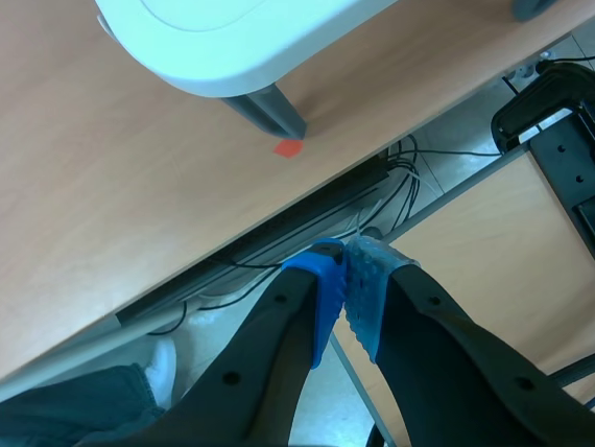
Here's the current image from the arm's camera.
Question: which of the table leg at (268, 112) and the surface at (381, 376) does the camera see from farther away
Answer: Of the table leg at (268, 112) and the surface at (381, 376), the one sitting further away is the surface at (381, 376).

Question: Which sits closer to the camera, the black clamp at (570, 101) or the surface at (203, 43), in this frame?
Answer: From the camera's viewpoint, the closer of the black clamp at (570, 101) and the surface at (203, 43) is the surface at (203, 43).

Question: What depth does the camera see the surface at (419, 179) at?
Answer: Looking through the camera, the surface at (419, 179) is about 998 millimeters away.

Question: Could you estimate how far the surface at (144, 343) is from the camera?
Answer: The distance from the camera to the surface at (144, 343) is 1162 millimeters.

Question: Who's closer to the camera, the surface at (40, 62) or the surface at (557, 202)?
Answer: Out of the surface at (40, 62) and the surface at (557, 202), closest to the camera is the surface at (557, 202).

